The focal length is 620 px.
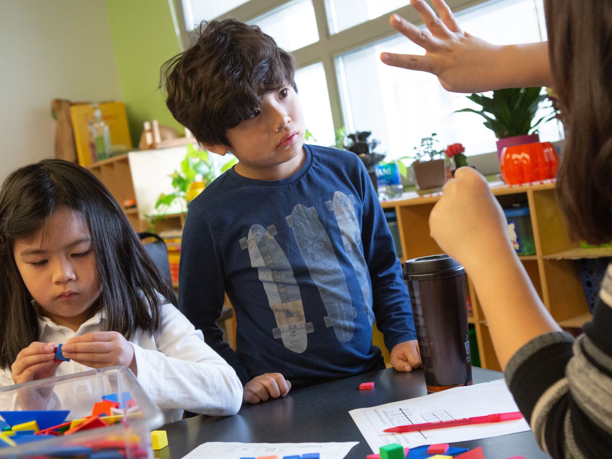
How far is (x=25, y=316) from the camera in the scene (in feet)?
3.90

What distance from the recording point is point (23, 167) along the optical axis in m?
1.25

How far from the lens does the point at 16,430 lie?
667 millimetres

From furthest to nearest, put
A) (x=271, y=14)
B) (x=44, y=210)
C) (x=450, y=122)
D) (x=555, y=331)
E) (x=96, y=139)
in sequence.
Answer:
1. (x=96, y=139)
2. (x=271, y=14)
3. (x=450, y=122)
4. (x=44, y=210)
5. (x=555, y=331)

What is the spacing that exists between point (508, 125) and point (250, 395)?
160cm

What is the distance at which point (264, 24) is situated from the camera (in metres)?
4.09

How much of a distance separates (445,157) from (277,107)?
4.71 ft

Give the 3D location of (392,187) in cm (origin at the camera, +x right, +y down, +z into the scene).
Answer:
(39, -19, 278)

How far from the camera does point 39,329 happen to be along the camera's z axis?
1.21 meters

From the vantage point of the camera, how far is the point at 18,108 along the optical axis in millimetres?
5188

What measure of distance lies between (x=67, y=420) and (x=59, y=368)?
48 centimetres

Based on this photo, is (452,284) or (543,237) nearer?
(452,284)

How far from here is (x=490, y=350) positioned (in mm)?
2432

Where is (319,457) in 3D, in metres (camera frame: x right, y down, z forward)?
(0.02, 0.27, 0.72)

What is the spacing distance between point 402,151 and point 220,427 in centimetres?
266

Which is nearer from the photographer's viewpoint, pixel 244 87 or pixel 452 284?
pixel 452 284

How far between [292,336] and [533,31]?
206 cm

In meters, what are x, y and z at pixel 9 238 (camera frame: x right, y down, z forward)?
(-0.56, 0.02, 1.17)

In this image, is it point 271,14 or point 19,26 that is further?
point 19,26

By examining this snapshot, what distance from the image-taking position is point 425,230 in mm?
2638

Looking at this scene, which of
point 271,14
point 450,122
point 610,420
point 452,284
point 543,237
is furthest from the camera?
point 271,14

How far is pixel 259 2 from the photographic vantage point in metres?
3.98

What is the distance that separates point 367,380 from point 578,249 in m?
1.38
